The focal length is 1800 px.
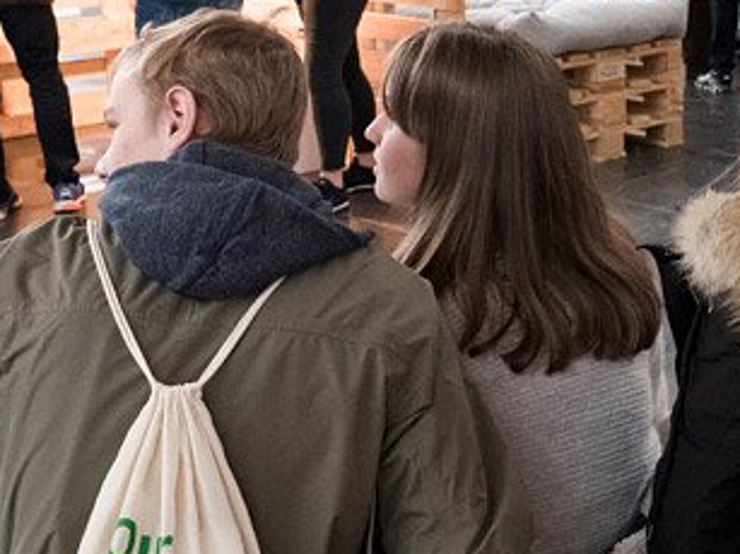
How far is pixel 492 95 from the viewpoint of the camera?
2.18 meters

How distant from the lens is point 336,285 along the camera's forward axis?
1.83m

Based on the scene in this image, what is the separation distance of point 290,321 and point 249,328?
42mm

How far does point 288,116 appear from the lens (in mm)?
2037

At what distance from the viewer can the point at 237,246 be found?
70.9 inches

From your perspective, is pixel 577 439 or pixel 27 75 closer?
pixel 577 439

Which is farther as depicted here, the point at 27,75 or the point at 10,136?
the point at 10,136

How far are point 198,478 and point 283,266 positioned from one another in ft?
0.76

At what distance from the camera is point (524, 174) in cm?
219

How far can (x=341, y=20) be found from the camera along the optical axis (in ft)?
20.4

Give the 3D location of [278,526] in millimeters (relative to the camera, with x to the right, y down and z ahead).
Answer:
(-93, 252, 1818)

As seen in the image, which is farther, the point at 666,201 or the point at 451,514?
the point at 666,201

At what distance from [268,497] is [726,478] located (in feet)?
1.65

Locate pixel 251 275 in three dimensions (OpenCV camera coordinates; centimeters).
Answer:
(-12, 0, 180)

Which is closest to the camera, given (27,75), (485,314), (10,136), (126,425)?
(126,425)

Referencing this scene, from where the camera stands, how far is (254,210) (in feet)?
5.94

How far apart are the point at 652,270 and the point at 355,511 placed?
0.64 m

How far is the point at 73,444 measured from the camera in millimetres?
1789

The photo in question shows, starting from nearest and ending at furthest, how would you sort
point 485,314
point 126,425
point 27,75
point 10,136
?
point 126,425 → point 485,314 → point 27,75 → point 10,136

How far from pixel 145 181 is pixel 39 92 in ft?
14.9

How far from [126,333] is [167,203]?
0.46 feet

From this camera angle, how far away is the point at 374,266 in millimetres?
1870

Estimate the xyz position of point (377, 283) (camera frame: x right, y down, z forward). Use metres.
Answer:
(0.01, 0.01, 1.85)
